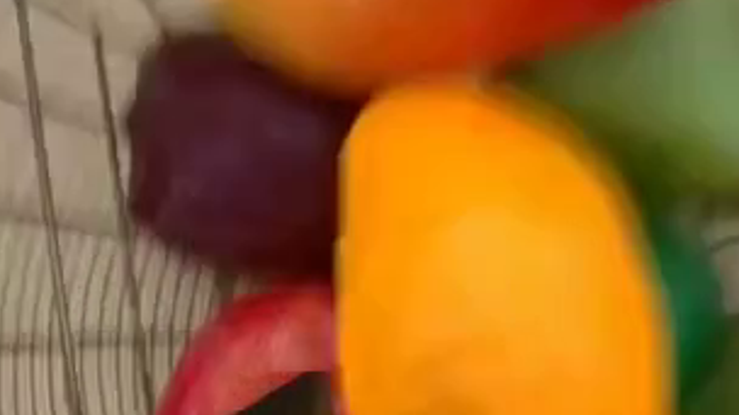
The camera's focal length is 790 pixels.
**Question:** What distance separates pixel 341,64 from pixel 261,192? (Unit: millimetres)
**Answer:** 39 millimetres

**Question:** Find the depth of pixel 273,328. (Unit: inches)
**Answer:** 6.3 inches

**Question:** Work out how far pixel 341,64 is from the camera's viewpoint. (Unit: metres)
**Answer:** 0.162 metres

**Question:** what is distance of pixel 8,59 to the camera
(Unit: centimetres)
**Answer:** 26.2 centimetres

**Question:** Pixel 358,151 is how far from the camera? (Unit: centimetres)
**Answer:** 13.8 centimetres

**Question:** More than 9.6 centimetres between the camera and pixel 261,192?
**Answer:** Yes

